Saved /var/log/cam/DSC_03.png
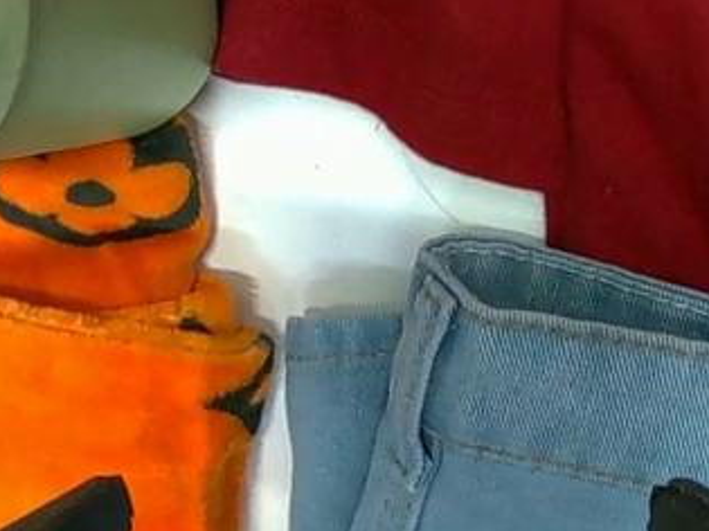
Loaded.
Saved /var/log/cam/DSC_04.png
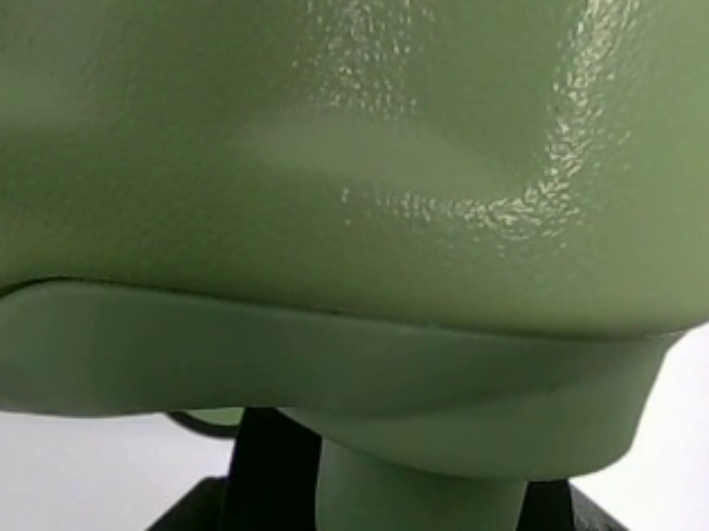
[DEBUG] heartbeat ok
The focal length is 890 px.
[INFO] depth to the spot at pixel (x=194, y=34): 3 inches
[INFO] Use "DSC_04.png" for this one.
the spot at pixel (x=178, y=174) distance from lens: 3 inches
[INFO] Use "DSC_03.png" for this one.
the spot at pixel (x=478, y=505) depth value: 9 inches
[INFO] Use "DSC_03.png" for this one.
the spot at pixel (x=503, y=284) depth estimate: 9 inches
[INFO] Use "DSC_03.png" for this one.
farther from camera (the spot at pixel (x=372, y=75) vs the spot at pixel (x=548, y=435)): the spot at pixel (x=372, y=75)
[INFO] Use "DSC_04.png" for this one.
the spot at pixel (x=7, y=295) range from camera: 3 inches
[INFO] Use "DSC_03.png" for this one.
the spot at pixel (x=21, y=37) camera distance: 6 inches
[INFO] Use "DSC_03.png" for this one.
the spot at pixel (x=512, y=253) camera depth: 9 inches
